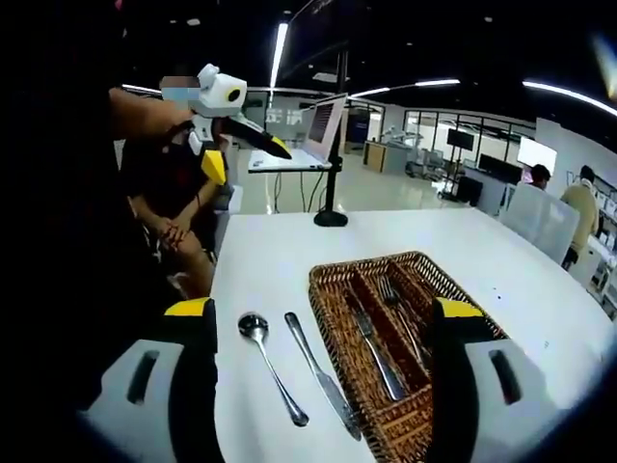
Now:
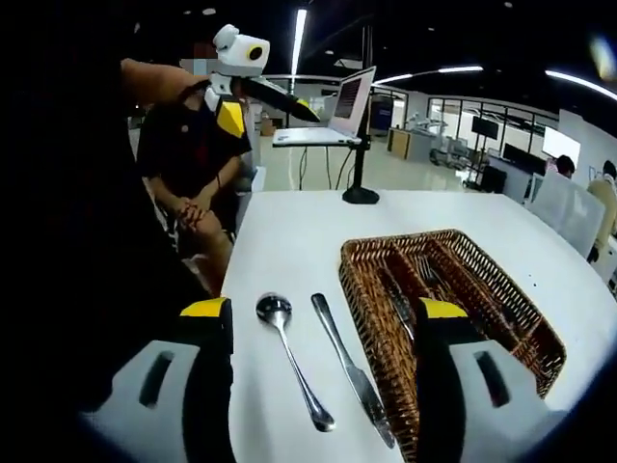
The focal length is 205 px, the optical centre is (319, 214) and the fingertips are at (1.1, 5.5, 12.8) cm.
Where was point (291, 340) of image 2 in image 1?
[269, 352]
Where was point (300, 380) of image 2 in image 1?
[279, 385]
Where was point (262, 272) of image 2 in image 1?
[243, 292]
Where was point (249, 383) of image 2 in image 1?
[235, 391]
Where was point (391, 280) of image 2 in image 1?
[355, 299]
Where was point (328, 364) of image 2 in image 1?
[301, 371]
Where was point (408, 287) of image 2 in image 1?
[370, 306]
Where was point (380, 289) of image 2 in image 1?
[344, 308]
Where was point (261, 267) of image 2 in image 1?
[242, 288]
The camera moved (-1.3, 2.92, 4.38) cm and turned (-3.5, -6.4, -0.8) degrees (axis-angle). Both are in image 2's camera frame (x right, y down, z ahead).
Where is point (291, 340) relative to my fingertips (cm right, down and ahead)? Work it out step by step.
Match in image 1: (269, 352)
Lens distortion: too large to triangulate
Estimated depth ≈ 22.2 cm
Right of the camera ≈ -3.5 cm
Down from the camera ≈ 15.9 cm
From the fingertips = (right, down, depth) − fingertips = (-3.5, 15.9, 22.2) − (1.1, 5.5, 12.8) = (-4.6, 10.4, 9.4) cm
Between the fingers? no
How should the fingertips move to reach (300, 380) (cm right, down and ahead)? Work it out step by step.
Match in image 1: (279, 385)
Lens distortion: too large to triangulate
Estimated depth ≈ 17.0 cm
Right of the camera ≈ -2.1 cm
Down from the camera ≈ 18.3 cm
From the fingertips = (right, down, depth) − fingertips = (-2.1, 18.3, 17.0) − (1.1, 5.5, 12.8) = (-3.2, 12.8, 4.2) cm
Between the fingers? no
